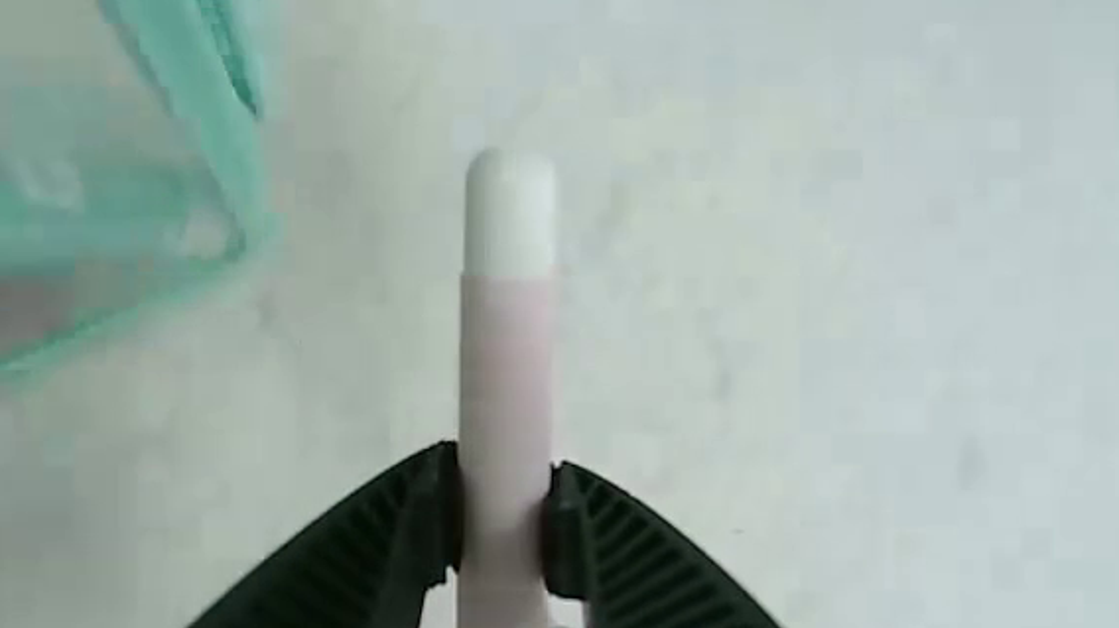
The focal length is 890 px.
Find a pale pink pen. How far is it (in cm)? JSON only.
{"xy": [511, 321], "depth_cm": 12.6}
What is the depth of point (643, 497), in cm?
22.7
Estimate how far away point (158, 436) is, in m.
0.210
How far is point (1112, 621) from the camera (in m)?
0.246
